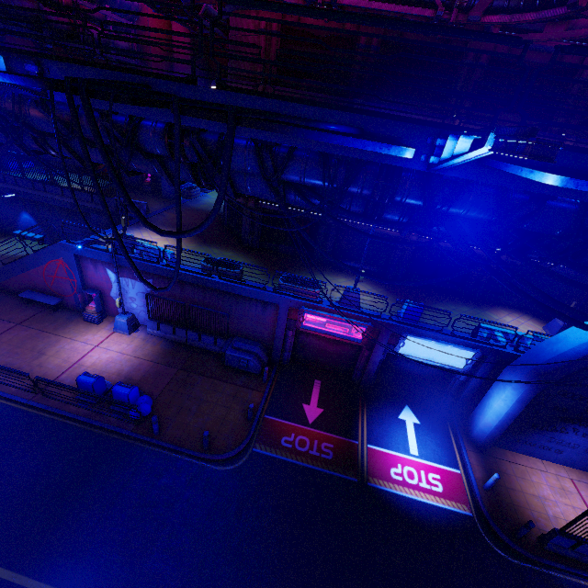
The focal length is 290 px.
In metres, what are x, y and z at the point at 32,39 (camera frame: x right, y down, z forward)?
(-13.97, -13.58, 15.71)

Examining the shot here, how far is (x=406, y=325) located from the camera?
14508 millimetres

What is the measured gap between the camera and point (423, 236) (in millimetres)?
17625

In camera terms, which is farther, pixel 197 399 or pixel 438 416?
pixel 438 416

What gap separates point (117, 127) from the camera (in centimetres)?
634

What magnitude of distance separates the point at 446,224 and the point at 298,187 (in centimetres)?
386

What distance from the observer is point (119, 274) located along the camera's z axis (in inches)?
664

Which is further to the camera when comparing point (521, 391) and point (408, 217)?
point (521, 391)

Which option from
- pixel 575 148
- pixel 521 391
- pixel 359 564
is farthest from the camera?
pixel 521 391

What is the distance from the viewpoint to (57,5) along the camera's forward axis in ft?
17.3

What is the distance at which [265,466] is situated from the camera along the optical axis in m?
12.5

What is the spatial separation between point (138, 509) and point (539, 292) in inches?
568

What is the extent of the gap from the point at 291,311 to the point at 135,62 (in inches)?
894

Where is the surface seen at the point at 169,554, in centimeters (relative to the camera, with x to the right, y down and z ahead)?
(-408, 854, 964)

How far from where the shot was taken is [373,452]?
45.2 ft

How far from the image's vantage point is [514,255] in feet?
24.7

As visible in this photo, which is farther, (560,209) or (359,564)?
(359,564)

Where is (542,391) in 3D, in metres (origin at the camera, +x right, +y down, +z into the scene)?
(10.77, 4.24, 12.74)

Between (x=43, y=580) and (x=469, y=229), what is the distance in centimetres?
1545

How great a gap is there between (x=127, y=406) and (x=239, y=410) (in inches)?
192

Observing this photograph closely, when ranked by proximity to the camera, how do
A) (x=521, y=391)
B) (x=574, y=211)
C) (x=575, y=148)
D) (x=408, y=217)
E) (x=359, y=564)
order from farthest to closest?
(x=521, y=391)
(x=359, y=564)
(x=408, y=217)
(x=574, y=211)
(x=575, y=148)

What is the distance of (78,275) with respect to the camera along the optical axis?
17.2 meters

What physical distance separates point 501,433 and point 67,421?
19738mm
